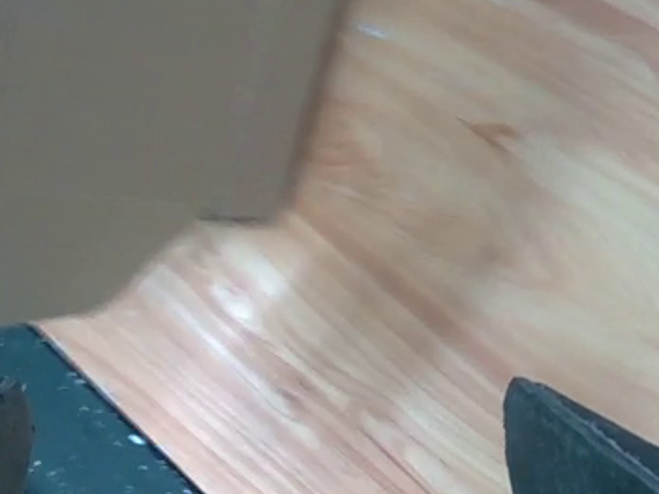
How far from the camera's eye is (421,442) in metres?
0.33

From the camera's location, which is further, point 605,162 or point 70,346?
point 70,346

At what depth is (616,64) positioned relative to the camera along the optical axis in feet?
1.13

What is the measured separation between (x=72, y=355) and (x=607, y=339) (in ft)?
0.80

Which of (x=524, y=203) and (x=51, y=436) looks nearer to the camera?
(x=524, y=203)

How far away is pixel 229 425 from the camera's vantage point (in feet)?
1.17

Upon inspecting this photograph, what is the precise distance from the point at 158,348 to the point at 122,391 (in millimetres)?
28

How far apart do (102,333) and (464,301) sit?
17.4 cm

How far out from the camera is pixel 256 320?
1.195 feet

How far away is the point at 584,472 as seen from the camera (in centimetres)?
11.1

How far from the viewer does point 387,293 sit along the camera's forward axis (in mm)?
350

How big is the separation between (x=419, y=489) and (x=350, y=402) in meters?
0.05

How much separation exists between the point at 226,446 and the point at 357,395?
0.07 meters

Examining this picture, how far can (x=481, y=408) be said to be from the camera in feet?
1.08

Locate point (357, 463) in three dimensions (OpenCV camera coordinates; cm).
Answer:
(1.2, 9.2, 33.8)

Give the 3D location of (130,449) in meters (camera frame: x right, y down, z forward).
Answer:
(-0.094, 0.095, 0.367)

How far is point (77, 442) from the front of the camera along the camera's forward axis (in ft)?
1.23

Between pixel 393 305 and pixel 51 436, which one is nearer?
pixel 393 305

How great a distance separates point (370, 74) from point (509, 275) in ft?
0.36

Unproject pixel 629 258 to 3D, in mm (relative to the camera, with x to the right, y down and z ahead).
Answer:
(117, 5, 326)

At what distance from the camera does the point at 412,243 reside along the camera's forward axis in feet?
1.15
